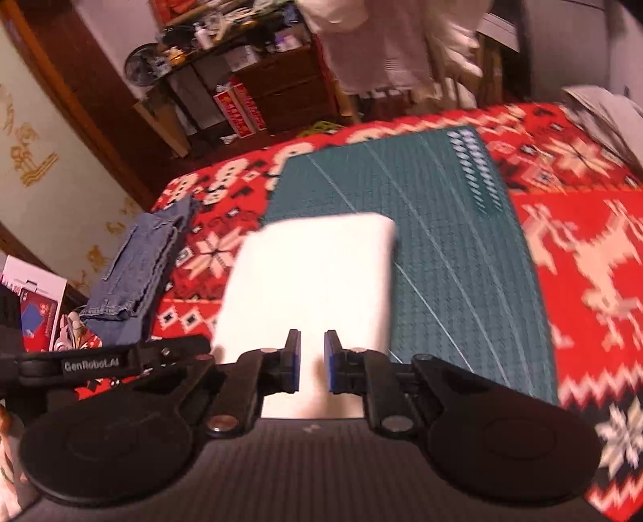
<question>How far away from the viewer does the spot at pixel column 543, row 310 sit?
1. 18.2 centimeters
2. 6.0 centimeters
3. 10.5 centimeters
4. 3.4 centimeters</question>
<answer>1</answer>
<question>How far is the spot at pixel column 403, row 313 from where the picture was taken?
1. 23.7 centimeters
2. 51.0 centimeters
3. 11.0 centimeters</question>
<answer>1</answer>
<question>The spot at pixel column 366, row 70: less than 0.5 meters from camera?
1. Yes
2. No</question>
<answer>2</answer>
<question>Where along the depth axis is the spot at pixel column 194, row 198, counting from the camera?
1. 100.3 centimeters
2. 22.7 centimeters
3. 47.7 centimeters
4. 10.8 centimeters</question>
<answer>3</answer>
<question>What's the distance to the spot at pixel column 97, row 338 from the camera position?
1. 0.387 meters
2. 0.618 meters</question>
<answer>1</answer>
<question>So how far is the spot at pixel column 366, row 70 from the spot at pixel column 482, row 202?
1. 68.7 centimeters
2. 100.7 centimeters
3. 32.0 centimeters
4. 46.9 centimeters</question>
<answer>1</answer>
